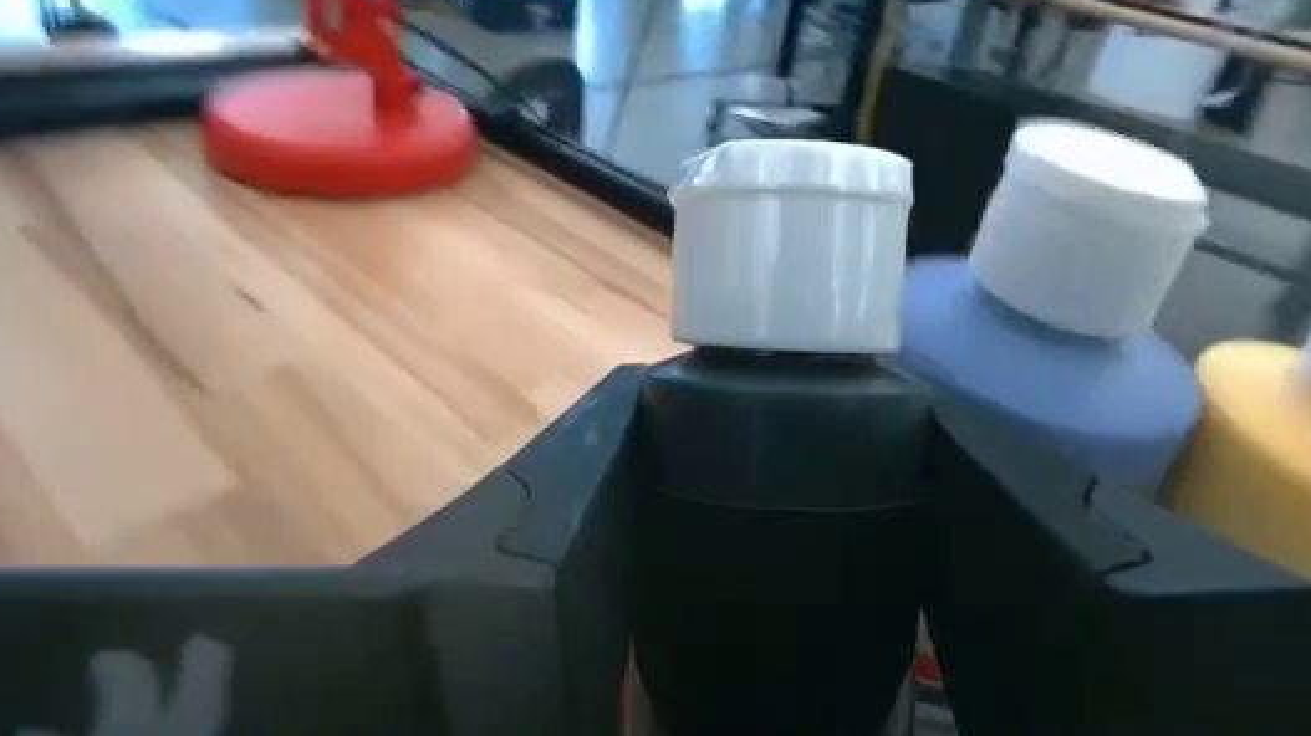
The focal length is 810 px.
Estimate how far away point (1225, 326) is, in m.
2.428
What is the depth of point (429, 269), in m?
0.376
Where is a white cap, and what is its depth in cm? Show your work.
Location: (792, 207)
Edges: (675, 239), (904, 250)
Apparent size = √((904 − 675)² + (250 − 239)²) = 229 px
True size ≈ 2.4 cm
Distance = focal length × true size ÷ apparent size = 810 × 2.4 ÷ 229 = 8.5 cm
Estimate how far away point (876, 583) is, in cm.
8.1
